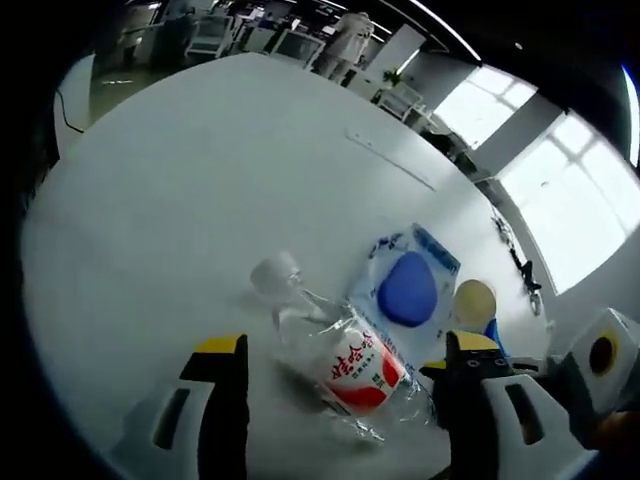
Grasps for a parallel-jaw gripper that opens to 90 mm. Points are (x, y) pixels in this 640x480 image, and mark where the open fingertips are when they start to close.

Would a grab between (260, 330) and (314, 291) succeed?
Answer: No

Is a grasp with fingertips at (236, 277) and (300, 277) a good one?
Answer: Yes

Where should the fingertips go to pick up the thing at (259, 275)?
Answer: [[251, 257], [292, 309]]

